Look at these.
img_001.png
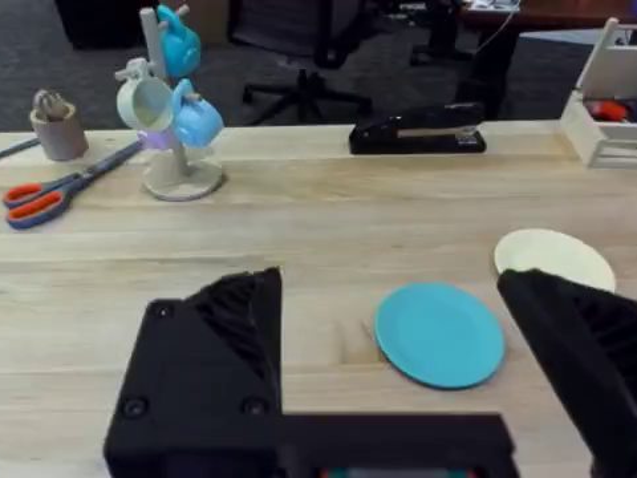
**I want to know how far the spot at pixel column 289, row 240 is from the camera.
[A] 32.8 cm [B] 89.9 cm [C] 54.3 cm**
C

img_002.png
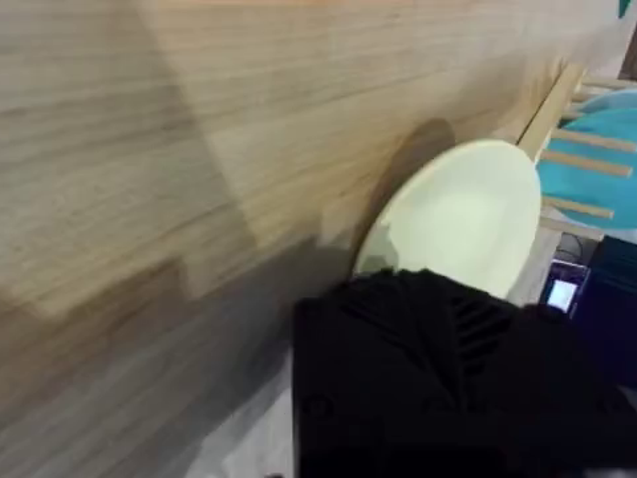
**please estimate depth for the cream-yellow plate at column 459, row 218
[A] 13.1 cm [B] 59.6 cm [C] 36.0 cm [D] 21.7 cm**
D

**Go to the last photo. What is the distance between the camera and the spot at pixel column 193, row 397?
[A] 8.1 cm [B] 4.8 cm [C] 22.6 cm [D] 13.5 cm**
D

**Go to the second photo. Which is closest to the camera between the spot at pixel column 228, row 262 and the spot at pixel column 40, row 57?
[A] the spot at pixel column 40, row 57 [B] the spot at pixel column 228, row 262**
A

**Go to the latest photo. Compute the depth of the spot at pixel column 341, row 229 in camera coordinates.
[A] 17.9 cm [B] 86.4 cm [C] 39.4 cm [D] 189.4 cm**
A

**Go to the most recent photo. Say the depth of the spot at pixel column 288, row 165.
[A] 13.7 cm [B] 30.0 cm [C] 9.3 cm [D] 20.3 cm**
A

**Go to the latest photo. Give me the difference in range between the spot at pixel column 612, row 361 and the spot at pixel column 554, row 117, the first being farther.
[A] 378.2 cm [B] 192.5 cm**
B

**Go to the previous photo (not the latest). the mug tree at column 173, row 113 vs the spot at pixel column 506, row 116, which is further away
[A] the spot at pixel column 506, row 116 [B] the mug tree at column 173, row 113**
A

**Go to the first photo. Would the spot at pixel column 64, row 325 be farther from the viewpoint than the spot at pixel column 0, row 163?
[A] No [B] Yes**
A

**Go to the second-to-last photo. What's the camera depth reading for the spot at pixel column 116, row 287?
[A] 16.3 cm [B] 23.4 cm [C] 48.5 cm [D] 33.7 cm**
C

